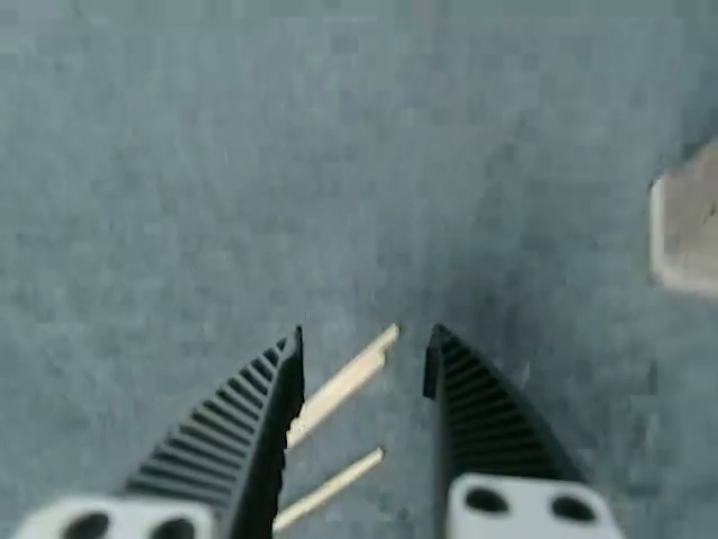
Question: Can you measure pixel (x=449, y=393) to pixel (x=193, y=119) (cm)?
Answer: 27.5 cm

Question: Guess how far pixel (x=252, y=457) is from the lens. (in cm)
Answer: 8.5 cm

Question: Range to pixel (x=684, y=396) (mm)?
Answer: 253 mm

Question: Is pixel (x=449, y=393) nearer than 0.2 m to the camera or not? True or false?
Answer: true

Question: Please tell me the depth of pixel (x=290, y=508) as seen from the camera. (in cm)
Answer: 24.1 cm

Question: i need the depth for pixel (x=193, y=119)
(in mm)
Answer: 317 mm

